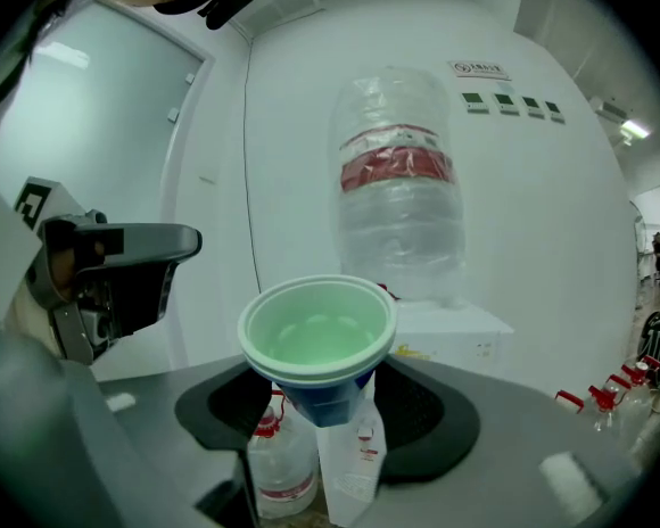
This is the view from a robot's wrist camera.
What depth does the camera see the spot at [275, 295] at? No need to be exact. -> 100 millimetres
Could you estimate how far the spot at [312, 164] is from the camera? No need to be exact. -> 559 millimetres
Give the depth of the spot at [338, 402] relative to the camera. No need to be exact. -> 82 millimetres
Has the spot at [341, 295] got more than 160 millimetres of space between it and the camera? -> No
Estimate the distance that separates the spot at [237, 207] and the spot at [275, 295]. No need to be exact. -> 755 millimetres
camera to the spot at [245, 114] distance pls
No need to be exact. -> 687 millimetres
